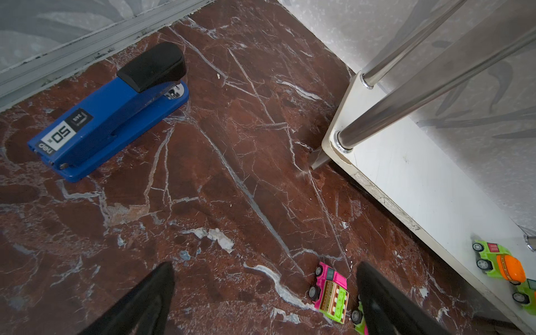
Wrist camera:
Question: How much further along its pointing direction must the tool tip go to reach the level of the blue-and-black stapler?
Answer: 102 mm

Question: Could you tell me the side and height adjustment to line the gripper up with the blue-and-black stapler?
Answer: Left by 132 mm, up by 51 mm

